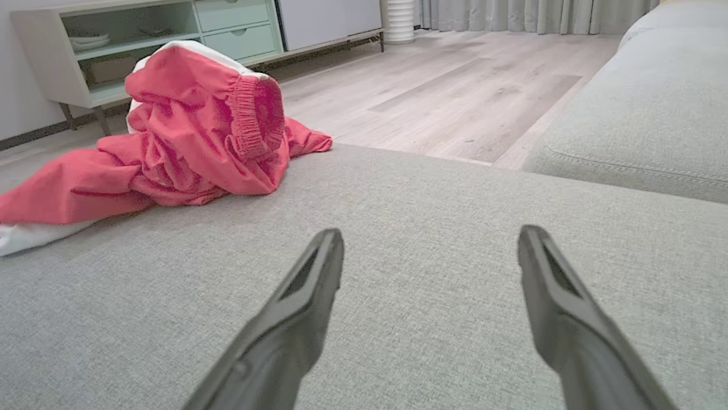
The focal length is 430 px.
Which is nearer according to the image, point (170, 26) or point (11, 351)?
point (11, 351)

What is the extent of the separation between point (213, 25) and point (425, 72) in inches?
44.07

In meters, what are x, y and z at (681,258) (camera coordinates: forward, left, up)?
(0.257, -0.208, -0.035)

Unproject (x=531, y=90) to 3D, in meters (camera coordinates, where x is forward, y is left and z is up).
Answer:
(1.975, -0.794, 0.546)

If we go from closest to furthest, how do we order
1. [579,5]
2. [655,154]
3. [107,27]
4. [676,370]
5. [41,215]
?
[676,370]
[41,215]
[655,154]
[107,27]
[579,5]

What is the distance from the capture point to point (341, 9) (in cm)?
269.7

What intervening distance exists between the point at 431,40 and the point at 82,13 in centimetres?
237.2

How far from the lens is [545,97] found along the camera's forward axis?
185.5 cm

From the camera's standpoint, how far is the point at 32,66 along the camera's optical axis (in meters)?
1.933

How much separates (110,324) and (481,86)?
6.812ft

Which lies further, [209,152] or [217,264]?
[209,152]

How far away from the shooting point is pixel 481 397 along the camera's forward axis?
19.7 cm

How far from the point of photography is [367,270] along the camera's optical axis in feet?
0.959

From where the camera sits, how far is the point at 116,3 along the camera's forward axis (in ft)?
5.953

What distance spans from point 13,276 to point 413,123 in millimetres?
1494

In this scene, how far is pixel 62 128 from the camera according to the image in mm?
2093

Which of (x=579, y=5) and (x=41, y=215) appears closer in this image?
(x=41, y=215)

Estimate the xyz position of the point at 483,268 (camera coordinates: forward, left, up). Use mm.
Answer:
(275, -78, -41)

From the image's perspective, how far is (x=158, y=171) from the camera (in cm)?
39.9

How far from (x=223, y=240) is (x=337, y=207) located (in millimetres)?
93

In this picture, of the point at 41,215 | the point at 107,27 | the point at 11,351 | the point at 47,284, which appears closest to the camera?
the point at 11,351

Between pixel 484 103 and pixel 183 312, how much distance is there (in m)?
1.786

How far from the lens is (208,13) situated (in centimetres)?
209.2
